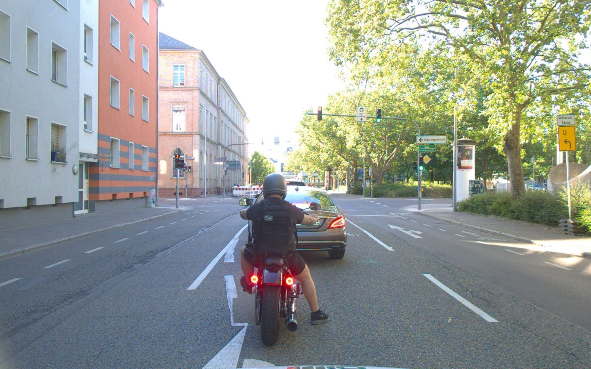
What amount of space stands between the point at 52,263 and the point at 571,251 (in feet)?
38.7

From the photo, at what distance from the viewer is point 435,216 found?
24.0 meters

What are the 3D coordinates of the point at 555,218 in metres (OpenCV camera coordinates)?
(8.53, 1.18, 16.59)

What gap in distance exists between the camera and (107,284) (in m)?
7.81

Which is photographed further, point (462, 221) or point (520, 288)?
point (462, 221)

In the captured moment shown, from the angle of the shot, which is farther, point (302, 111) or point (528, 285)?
point (302, 111)

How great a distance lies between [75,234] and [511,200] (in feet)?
54.4

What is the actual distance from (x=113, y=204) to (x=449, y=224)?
15588mm

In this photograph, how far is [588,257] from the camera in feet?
36.5

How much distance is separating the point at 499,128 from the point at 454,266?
1407 cm

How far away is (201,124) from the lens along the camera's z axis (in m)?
50.5

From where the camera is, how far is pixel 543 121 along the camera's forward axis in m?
22.0

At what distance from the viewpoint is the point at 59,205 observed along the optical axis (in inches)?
724

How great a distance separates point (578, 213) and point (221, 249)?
11.1 meters

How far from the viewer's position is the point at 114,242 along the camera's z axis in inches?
522

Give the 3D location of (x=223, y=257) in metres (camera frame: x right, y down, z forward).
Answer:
(-1.58, 1.51, 10.26)

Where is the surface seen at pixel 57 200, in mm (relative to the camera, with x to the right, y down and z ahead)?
(-8899, 674, 18177)

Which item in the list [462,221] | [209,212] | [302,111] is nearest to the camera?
[462,221]

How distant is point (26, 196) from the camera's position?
15.8 metres

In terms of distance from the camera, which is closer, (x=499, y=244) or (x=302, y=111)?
(x=499, y=244)

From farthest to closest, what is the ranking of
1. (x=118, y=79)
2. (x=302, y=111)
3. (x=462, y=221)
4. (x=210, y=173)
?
1. (x=302, y=111)
2. (x=210, y=173)
3. (x=118, y=79)
4. (x=462, y=221)

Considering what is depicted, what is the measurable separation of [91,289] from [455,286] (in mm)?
5541

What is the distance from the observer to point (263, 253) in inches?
195
